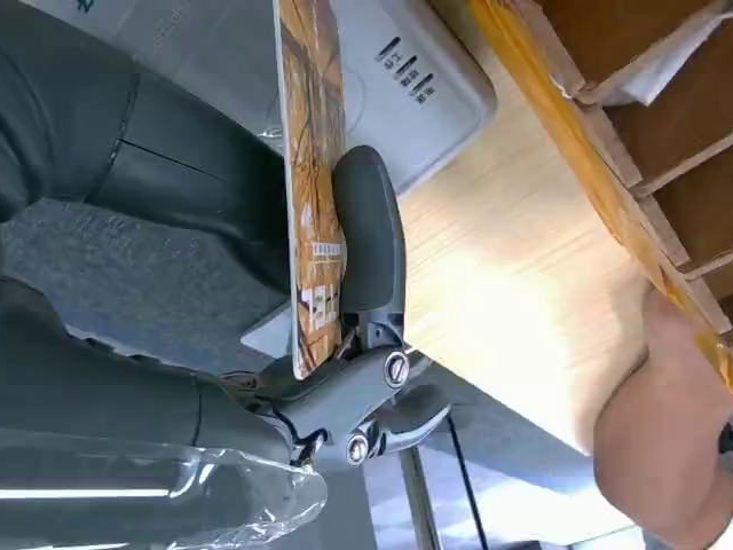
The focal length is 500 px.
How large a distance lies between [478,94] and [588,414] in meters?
0.393

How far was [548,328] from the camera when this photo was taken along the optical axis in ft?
1.101

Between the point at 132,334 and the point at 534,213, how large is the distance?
55.58 inches

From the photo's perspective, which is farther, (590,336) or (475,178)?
(590,336)

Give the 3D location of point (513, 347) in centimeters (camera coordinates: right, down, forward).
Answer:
(10.1, 5.0, 34.6)

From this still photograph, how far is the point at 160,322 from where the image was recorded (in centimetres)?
140.5

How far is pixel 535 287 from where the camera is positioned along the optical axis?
299 millimetres

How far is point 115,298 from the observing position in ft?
4.236

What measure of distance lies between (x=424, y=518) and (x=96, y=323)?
1.079 meters

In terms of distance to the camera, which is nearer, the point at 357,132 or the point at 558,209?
the point at 357,132

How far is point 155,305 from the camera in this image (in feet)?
4.414

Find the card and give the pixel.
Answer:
(310,185)

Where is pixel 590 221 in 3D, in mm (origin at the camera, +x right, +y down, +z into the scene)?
(118, -28, 265)

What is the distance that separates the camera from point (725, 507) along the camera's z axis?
0.487m

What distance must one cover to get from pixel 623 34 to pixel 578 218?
0.169m

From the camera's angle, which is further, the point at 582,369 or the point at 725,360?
the point at 582,369

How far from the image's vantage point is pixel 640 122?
12.4cm

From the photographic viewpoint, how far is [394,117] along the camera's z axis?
0.530ft
